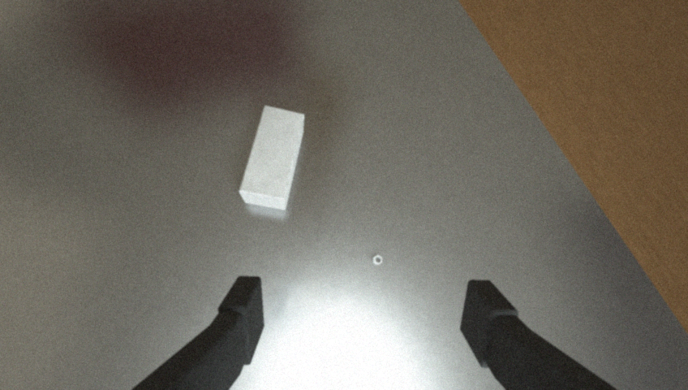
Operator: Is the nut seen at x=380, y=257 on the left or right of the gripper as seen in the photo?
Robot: right
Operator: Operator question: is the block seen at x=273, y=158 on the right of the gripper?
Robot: no
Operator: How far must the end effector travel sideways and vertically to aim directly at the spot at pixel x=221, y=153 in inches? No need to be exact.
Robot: left 6, up 1
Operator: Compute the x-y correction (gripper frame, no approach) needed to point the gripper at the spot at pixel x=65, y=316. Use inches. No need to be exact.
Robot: left 10, down 4
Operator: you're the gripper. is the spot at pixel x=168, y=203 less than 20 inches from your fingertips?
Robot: yes
